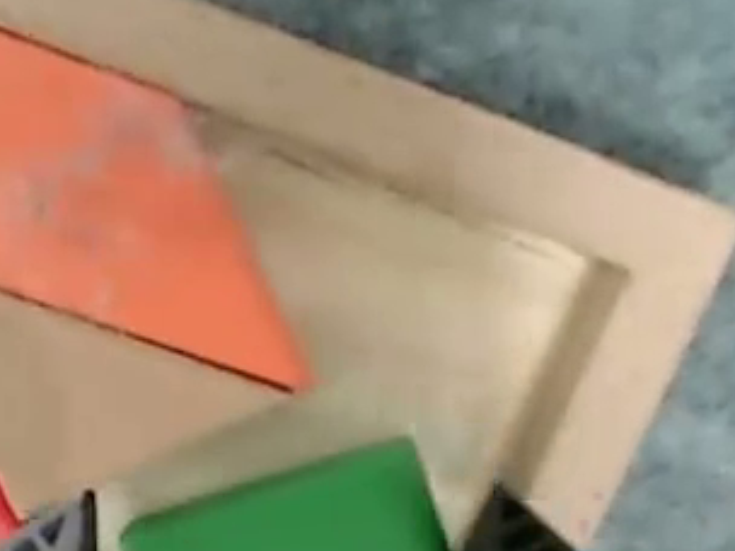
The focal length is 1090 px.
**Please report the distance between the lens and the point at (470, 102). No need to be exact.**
129 mm.

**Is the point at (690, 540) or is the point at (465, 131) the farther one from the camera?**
The point at (690, 540).

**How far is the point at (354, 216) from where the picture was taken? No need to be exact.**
128 mm.

